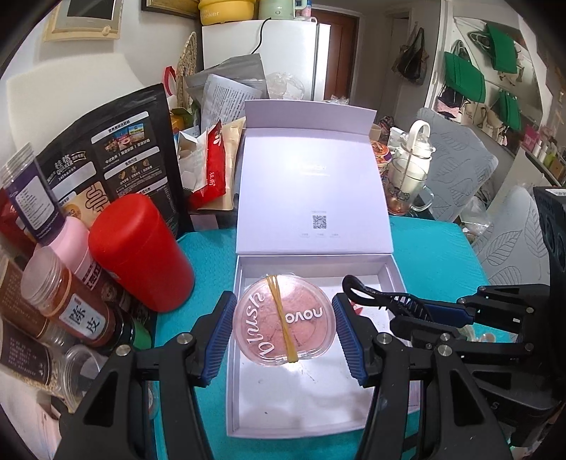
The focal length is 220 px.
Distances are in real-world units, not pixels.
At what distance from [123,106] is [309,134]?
29.4 cm

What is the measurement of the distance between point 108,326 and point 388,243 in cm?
37.9

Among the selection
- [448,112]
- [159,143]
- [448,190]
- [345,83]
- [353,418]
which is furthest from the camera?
[345,83]

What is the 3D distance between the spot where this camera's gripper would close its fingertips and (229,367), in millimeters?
124

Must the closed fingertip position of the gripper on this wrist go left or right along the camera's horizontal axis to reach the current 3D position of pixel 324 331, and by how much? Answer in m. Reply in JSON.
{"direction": "right", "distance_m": 0.023}

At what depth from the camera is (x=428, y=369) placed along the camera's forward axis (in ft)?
0.191

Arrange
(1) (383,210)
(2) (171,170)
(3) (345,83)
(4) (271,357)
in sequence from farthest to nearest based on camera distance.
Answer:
(3) (345,83)
(1) (383,210)
(2) (171,170)
(4) (271,357)

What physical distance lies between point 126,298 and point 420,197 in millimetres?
695

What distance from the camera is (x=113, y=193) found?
22.3 centimetres

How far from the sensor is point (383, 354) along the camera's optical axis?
0.222ft

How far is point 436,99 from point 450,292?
175.8 centimetres

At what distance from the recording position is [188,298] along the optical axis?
0.961ft

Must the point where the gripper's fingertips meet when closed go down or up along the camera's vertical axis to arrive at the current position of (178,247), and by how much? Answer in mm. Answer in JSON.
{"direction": "up", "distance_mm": 24}

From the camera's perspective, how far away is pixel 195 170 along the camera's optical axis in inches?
12.44

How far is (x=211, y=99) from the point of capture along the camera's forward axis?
389mm

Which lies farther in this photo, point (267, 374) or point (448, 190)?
point (448, 190)

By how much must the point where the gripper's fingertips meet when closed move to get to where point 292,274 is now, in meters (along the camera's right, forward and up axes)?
(0.015, 0.179, -0.015)

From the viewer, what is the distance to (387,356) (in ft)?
0.210

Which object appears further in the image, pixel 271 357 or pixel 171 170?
pixel 171 170

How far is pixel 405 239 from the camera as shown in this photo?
0.367 m

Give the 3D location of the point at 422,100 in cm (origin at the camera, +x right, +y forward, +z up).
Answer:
(122.0, 129.2, 120.6)

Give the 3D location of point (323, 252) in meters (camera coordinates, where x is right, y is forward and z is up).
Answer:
(0.054, 0.282, -0.017)

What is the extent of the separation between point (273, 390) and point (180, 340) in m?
0.200

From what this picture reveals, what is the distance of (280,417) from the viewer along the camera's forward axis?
191mm

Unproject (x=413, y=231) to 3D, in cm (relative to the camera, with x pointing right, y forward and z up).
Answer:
(26.4, 38.0, 1.7)

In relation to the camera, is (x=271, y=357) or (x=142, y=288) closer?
(x=271, y=357)

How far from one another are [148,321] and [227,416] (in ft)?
0.635
